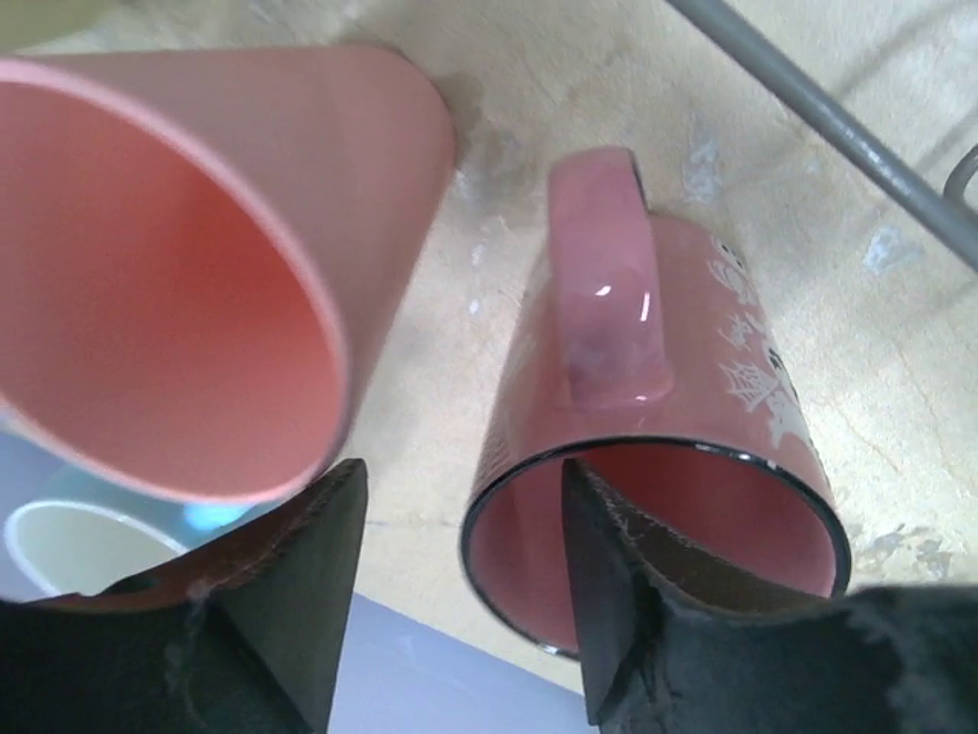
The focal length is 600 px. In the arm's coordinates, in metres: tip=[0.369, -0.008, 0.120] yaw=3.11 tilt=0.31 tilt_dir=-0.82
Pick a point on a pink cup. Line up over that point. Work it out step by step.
Pink cup: at (647, 373)
Where the gripper would land: (526, 300)
Gap right in the image ≈ 0.039 m
Gap up in the image ≈ 0.042 m (measured in the arm's xy plane; from this camera angle, the point appears below the landing spot)
Image right, in the arm's axes = (cos(yaw), sin(yaw)) = (cos(3.11), sin(3.11)) = (-1.000, 0.032)
Image up, in the arm's axes = (-sin(yaw), cos(yaw)) = (-0.032, -1.000)
Move = gap right × image right + gap up × image up = 0.039 × (-1.000, 0.032) + 0.042 × (-0.032, -1.000) = (-0.040, -0.041) m
New position = tip + move = (0.369, -0.008) + (-0.040, -0.041) = (0.329, -0.049) m
Length of the move = √((-0.040)² + (-0.041)²) = 0.057 m
Lined up before moving (within 0.02 m)? 0.057 ≥ 0.02, so no
